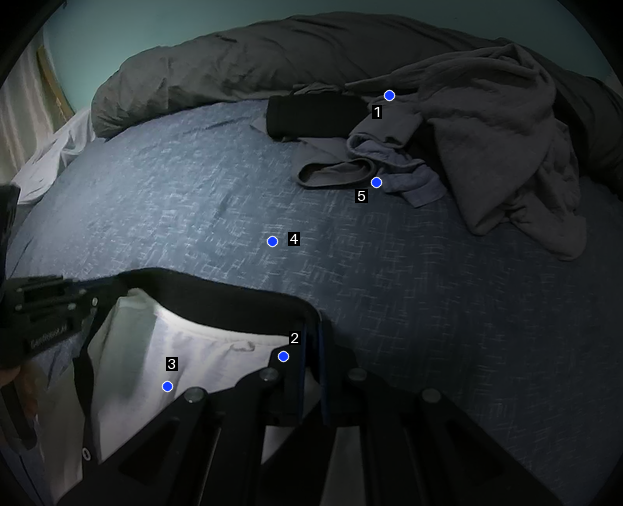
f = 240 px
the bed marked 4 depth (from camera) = 202 millimetres
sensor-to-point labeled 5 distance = 233 millimetres
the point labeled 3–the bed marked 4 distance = 143 millimetres
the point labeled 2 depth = 91 millimetres
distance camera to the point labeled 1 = 271 millimetres
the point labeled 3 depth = 127 millimetres
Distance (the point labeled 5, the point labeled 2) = 204 millimetres
